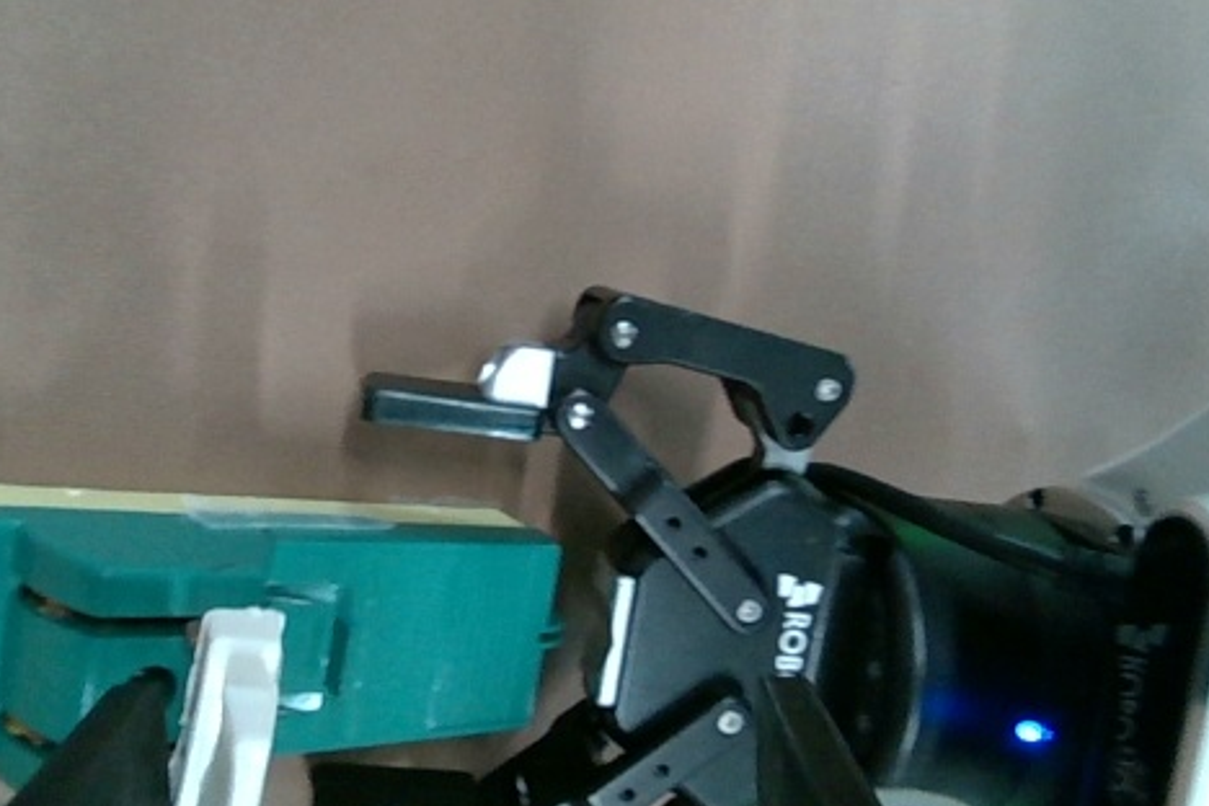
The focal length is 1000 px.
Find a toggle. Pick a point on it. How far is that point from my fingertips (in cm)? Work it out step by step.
Where the fingertips would meet: pixel (464, 696), depth ≈ 16.4 cm
Toggle: pixel (228, 740), depth ≈ 13.3 cm
Ahead = object depth - fingertip depth = 13.3 - 16.4 = -3.1 cm
Right of the fingertips ≈ -3.0 cm
Down from the fingertips ≈ -0.5 cm
Total distance = √(ahead² + right² + down²) = √((-3.1)² + (-3.0)² + (-0.5)²) = 4.3 cm
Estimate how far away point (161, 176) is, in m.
0.20
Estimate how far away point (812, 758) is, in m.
0.12
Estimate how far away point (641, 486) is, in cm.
19.4
